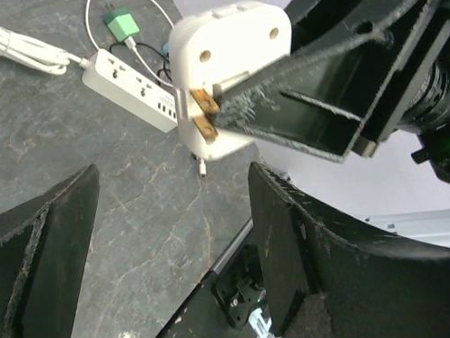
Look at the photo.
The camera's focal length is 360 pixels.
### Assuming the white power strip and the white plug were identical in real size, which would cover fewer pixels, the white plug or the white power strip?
the white power strip

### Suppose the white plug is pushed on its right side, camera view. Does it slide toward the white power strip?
yes

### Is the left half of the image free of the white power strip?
no

